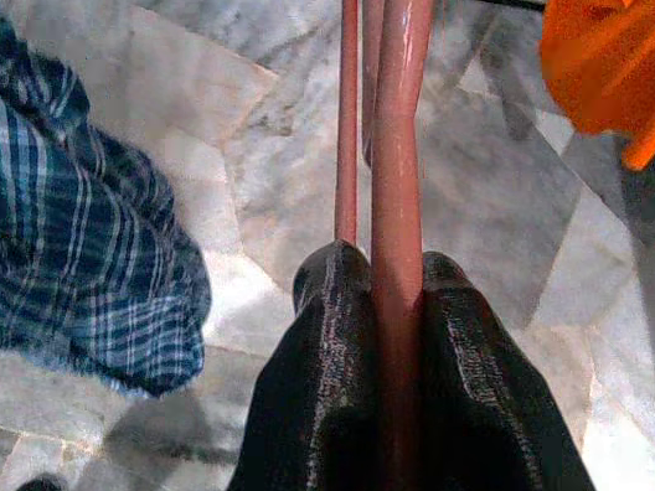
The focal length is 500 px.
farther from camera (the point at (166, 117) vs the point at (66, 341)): point at (166, 117)
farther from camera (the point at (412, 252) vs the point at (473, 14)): point at (473, 14)
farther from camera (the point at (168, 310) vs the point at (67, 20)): point at (67, 20)
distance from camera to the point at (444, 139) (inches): 37.2
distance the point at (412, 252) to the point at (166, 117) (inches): 36.1
